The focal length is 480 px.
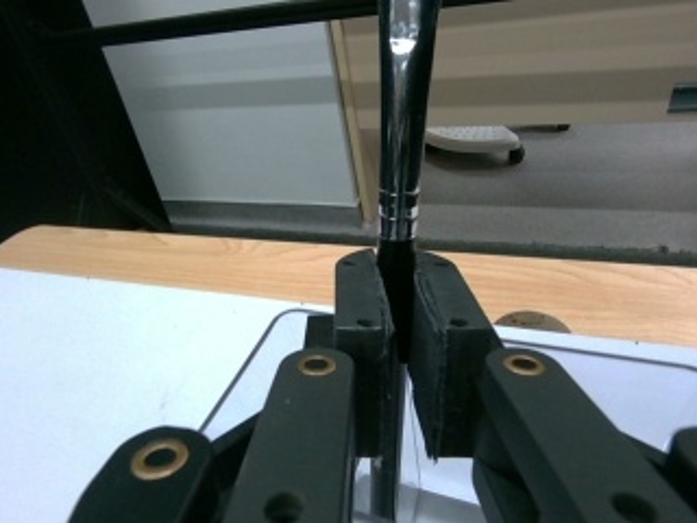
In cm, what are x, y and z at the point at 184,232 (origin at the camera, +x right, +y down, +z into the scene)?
(-57.9, -10.3, 166.6)

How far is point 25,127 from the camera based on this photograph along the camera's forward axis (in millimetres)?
1258

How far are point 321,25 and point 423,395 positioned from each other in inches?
51.18

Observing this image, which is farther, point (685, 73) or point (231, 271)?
point (685, 73)

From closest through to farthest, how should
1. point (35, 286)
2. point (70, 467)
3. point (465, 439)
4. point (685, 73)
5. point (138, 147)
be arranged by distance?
point (465, 439) < point (70, 467) < point (35, 286) < point (685, 73) < point (138, 147)

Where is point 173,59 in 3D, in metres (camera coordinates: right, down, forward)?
(-0.518, -0.595, 1.392)

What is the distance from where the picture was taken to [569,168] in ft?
5.42

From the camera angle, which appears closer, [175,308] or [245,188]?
[175,308]

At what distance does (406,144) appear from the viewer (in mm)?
85

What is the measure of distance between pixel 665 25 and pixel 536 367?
1275 millimetres

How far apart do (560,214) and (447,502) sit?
140.3cm

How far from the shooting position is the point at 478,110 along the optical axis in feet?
4.16

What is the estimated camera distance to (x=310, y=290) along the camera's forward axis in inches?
14.26

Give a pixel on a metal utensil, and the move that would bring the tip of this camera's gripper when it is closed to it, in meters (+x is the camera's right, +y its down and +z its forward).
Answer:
(401,129), offset (0.000, -0.030, -0.029)

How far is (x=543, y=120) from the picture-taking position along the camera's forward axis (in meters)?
1.23

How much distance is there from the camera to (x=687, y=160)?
1.58 meters

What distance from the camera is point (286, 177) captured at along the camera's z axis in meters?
1.53

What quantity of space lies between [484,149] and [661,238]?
0.66 meters
